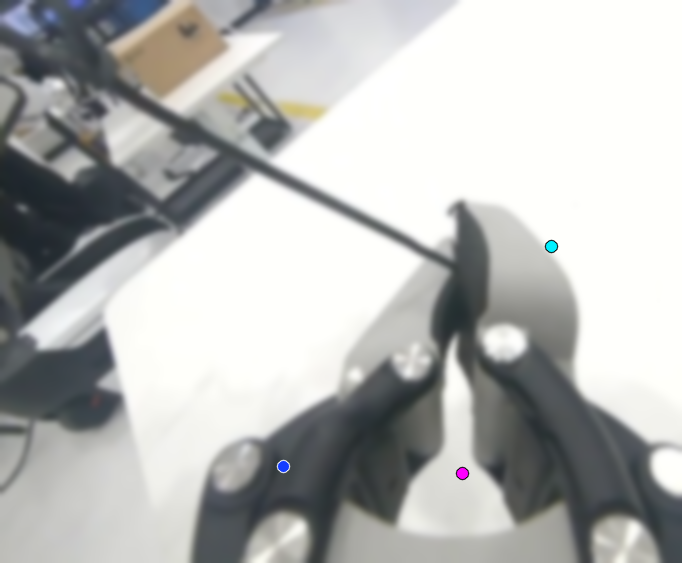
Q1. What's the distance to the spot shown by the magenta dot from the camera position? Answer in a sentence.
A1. I'd say 188 mm.

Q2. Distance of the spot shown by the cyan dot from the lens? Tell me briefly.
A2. About 226 mm from the camera.

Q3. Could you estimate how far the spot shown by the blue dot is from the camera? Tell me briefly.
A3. Looks like 77 mm.

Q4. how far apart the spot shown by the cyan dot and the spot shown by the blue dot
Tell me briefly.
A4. Just about 200 mm.

